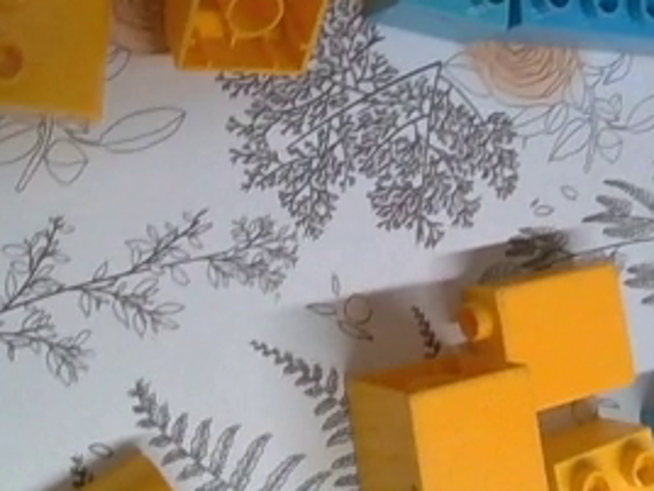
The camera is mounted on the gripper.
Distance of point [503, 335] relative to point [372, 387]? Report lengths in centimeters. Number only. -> 3.7
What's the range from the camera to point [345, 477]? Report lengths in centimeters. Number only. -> 23.4
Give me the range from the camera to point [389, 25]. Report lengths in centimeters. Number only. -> 24.2
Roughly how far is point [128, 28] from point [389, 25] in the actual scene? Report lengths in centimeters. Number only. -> 6.9
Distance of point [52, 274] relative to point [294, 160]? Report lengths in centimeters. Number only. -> 6.3
